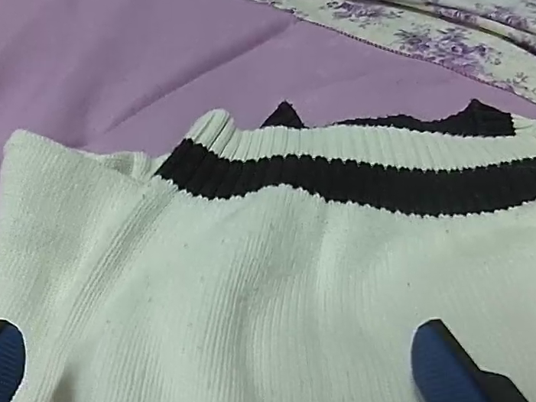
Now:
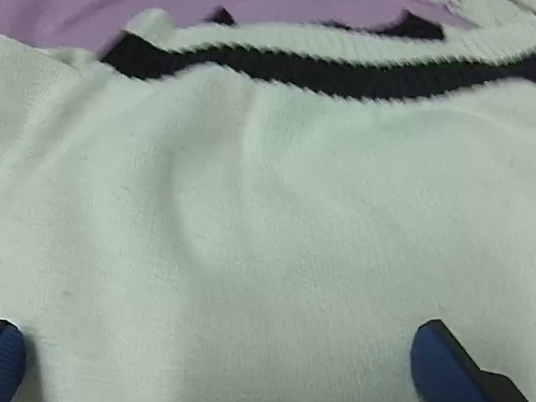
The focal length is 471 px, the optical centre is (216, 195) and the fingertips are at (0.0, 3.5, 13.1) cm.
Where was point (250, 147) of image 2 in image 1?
[323, 281]
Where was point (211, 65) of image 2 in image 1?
[279, 183]
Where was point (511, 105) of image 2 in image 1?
out of view
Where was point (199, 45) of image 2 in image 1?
[265, 155]
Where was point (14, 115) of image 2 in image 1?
[71, 237]
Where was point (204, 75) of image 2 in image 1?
[272, 195]
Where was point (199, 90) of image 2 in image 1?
[267, 215]
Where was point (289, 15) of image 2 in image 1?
[355, 110]
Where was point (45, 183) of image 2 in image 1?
[107, 329]
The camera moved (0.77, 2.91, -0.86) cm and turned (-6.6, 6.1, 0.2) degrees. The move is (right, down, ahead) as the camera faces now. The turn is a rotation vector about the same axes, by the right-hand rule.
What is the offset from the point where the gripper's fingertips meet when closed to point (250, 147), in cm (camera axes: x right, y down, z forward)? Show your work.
In image 1: (323, 281)
Lens distortion: small
Without the rotation = (323, 281) rotated by (6.6, -6.1, -0.2) degrees = (270, 224)
Shift in y = 224 − 147 = 77 px
Pixels from centre = 224 − 195 = 29 px
Depth = (focal length × move down − pixels from centre × move ahead) ÷ shift = (471 × 2.91 − 29 × (-0.86)) ÷ 77 = (1370.61 − (-24.94)) ÷ 77 = 1395.55 ÷ 77 = 18.1 cm
Right of the camera = (x − centre x) × depth ÷ focal length = (250 − 216) × 18.1 ÷ 471 = 1.3 cm
Down from the camera = (y − centre y) × depth ÷ focal length = (147 − 195) × 18.1 ÷ 471 = -1.8 cm
Offset = (right, down, depth) − fingertips = (1.3, -1.8, 18.1) − (0.0, 3.5, 13.1) = (1.3, -5.3, 5.0) cm
Between the fingers? no
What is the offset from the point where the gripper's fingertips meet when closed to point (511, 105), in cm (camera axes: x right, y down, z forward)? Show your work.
In image 1: out of view, so can't triangulate
Estimated depth ≈ 18.0 cm
Right of the camera ≈ 13.3 cm
Down from the camera ≈ -4.1 cm
Offset = (right, down, depth) − fingertips = (13.3, -4.1, 18.0) − (0.0, 3.5, 13.1) = (13.3, -7.6, 4.9) cm
Between the fingers? no
